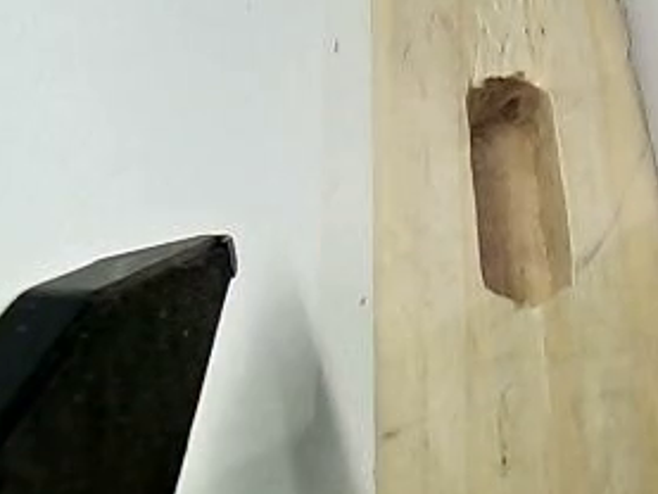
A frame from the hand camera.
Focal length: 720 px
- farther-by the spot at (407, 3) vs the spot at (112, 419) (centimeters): 2.8
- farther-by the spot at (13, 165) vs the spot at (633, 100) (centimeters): 3.8
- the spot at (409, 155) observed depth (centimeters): 9.9
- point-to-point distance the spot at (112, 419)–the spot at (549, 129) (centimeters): 6.4
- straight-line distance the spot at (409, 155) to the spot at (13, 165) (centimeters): 7.1
